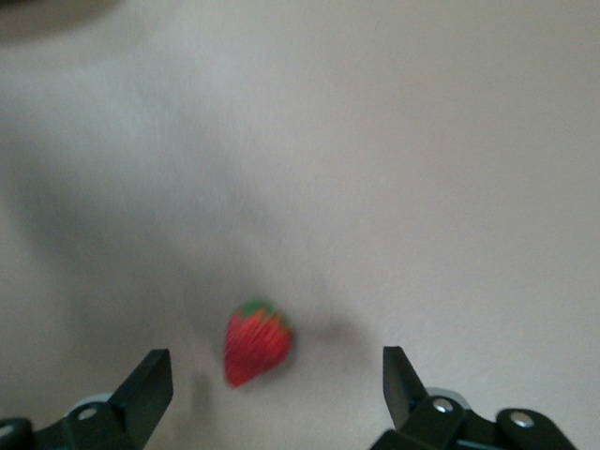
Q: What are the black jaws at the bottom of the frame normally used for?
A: Gripping and picking up objects
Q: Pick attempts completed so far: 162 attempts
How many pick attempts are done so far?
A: 162 attempts
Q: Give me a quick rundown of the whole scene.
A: A red strawberry with a green top sits on a plain, pale surface. Two black gripper fingers reach in from the bottom edge, one on each side. Soft shadows fall across the left part of the surface.
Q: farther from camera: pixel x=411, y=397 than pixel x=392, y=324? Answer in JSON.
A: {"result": false}
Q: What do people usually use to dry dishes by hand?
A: A dish towel
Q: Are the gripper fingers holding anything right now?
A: No, the gripper fingers are open and empty.
